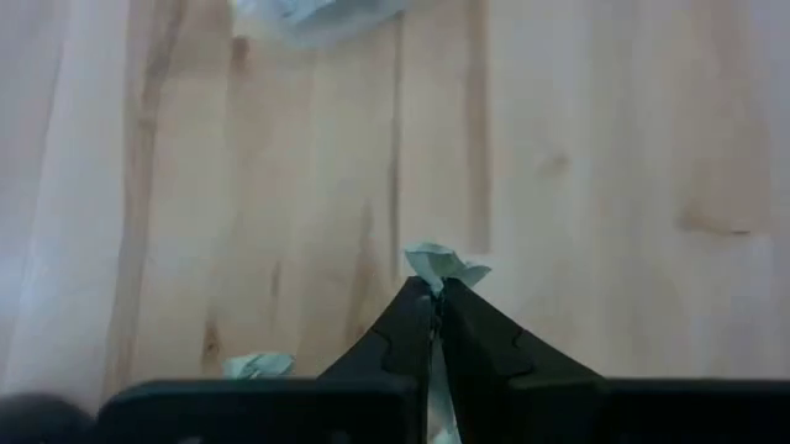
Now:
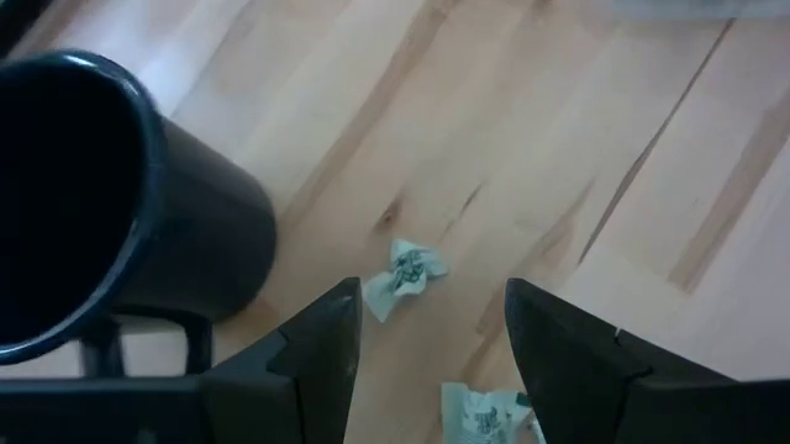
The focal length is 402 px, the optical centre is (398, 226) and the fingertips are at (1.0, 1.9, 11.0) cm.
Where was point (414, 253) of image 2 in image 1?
[251, 366]
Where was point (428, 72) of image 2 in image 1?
[168, 180]
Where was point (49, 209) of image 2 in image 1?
out of view
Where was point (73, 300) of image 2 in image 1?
out of view
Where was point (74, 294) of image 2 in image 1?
out of view
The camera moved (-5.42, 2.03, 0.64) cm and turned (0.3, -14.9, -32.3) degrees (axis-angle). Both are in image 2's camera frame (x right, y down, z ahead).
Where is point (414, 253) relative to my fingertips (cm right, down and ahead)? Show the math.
Match in image 1: (251, 366)
Lens distortion: small
With the camera's turn undone = (251, 366) rotated by (-0.3, 14.9, 32.3) degrees = (309, 292)
Disparity in x = 309 − 414 = -105 px
Pixels from centre = 309 − 398 = -89 px
Depth = (focal length × move right − pixels from centre × move ahead) ÷ disparity = (402 × (-5.42) − (-89) × 0.64) ÷ (-105) = (-2178.84 − (-56.96)) ÷ (-105) = -2121.88 ÷ (-105) = 20.2 cm
Right of the camera = (x − centre x) × depth ÷ focal length = (414 − 398) × 20.2 ÷ 402 = 0.8 cm
Down from the camera = (y − centre y) × depth ÷ focal length = (253 − 226) × 20.2 ÷ 402 = 1.4 cm
From the fingertips = (right, down, depth) − fingertips = (0.8, 1.4, 20.2) − (1.0, 1.9, 11.0) = (-0.2, -0.5, 9.2) cm
Between the fingers? no
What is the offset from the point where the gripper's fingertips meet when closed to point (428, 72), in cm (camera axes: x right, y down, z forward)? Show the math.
Match in image 1: (168, 180)
Lens distortion: small
With the camera's turn undone = (168, 180) rotated by (-0.3, 14.9, 32.3) degrees = (339, 108)
Disparity in x = 339 − 428 = -89 px
Pixels from centre = 339 − 398 = -59 px
Depth = (focal length × move right − pixels from centre × move ahead) ÷ disparity = (402 × (-5.42) − (-59) × 0.64) ÷ (-89) = (-2178.84 − (-37.76)) ÷ (-89) = -2141.08 ÷ (-89) = 24.1 cm
Right of the camera = (x − centre x) × depth ÷ focal length = (428 − 398) × 24.1 ÷ 402 = 1.8 cm
Down from the camera = (y − centre y) × depth ÷ focal length = (72 − 226) × 24.1 ÷ 402 = -9.2 cm
From the fingertips = (right, down, depth) − fingertips = (1.8, -9.2, 24.1) − (1.0, 1.9, 11.0) = (0.8, -11.1, 13.1) cm
Between the fingers? no
